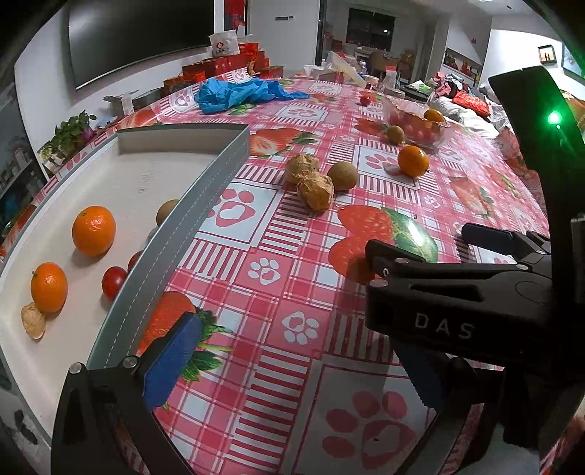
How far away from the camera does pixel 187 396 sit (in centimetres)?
8.6

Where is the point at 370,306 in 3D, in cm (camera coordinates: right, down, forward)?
(2.7, 2.0, 7.5)

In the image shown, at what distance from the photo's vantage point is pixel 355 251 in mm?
148

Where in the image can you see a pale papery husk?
[34,320]

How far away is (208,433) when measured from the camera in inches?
2.98

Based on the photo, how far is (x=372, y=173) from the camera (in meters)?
0.210

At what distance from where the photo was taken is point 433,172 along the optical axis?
230 millimetres

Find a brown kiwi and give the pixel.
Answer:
(166, 212)

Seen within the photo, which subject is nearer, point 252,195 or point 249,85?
point 252,195

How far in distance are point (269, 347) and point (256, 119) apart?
302 mm

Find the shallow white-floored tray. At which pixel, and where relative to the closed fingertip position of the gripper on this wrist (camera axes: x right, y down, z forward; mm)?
(205, 197), offset (-63, -72, 18)

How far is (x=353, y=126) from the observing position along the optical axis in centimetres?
28.7

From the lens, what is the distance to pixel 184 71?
1.310 meters

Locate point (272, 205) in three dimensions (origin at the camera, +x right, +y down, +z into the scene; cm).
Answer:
(-1.7, -3.4, 17.0)

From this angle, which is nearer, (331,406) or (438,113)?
(331,406)

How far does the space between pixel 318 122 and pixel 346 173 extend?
0.162 metres

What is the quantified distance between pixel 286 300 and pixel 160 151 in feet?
0.773

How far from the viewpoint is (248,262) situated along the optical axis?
13.7cm

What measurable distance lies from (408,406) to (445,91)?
2772 millimetres

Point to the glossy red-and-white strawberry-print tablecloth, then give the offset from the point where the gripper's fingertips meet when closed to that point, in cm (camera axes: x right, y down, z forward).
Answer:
(271,234), offset (-1.6, -4.5, 2.1)

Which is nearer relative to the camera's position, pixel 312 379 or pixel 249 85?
pixel 312 379
